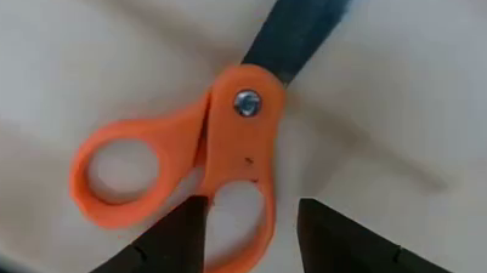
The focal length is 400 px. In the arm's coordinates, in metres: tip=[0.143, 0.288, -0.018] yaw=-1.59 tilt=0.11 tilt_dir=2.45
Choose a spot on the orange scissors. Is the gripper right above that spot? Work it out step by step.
Orange scissors: at (213, 136)
Where the gripper would land: (253, 212)
Gap right in the picture ≈ -0.011 m
Gap up in the picture ≈ 0.025 m
Picture right, in the arm's axes = (cos(yaw), sin(yaw)) = (cos(-1.59), sin(-1.59)) = (-0.019, -1.000)
Picture up, in the arm's axes = (-sin(yaw), cos(yaw)) = (1.000, -0.019)
Move = gap right · picture right + gap up · picture up = -0.011 · (-0.019, -1.000) + 0.025 · (1.000, -0.019) = (0.025, 0.011) m
New position = tip + move = (0.143, 0.288) + (0.025, 0.011) = (0.168, 0.299) m
Length of the move = √(0.025² + 0.011²) = 0.027 m
Lined up (within 0.02 m)? 0.027 ≥ 0.02, so no
